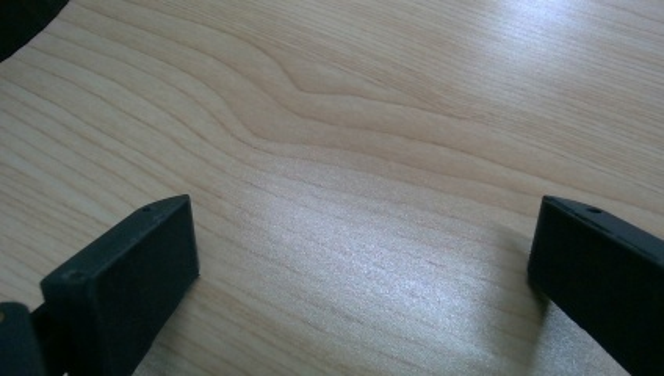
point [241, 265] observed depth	10.0 cm
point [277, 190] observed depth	11.0 cm
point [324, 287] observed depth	9.7 cm
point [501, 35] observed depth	14.1 cm
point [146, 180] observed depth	11.2 cm
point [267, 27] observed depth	14.3 cm
